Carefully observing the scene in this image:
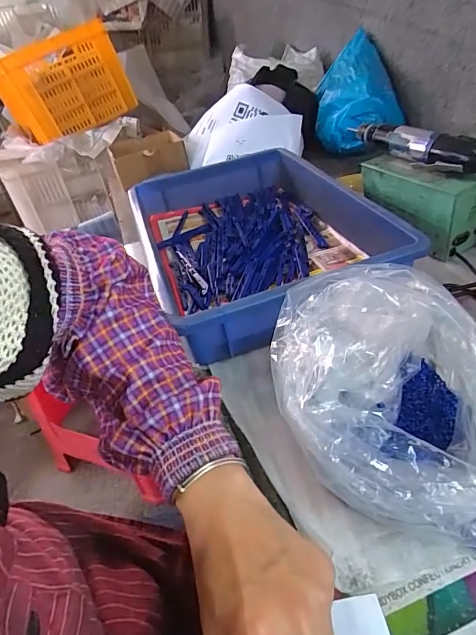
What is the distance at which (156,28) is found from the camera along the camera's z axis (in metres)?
1.68

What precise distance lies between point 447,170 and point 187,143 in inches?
24.17

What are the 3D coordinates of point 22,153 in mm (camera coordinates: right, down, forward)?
(-662, -503, 1288)

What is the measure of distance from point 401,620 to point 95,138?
4.294 ft

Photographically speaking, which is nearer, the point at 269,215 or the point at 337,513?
the point at 337,513

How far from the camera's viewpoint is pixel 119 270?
0.33 meters

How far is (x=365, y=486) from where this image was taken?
28.3 centimetres

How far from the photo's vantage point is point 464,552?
280 mm

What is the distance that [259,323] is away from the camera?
0.43 m

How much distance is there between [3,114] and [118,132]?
55.5 cm

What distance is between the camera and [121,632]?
13.68 inches

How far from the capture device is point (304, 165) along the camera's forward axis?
27.25 inches

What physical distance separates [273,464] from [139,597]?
0.17 meters

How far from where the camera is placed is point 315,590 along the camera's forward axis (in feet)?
0.75

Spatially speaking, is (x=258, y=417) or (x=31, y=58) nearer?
(x=258, y=417)

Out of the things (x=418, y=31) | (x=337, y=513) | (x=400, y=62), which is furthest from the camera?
(x=400, y=62)

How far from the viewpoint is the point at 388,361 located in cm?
34.6

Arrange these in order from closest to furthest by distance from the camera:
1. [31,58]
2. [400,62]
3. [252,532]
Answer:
1. [252,532]
2. [400,62]
3. [31,58]

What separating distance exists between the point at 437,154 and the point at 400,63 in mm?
511

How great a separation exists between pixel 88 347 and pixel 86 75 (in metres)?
1.24

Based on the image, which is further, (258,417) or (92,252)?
(258,417)

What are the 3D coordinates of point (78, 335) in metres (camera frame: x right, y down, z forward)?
(-0.120, 0.013, 0.319)

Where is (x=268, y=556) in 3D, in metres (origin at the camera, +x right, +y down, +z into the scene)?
(0.017, 0.135, 0.239)
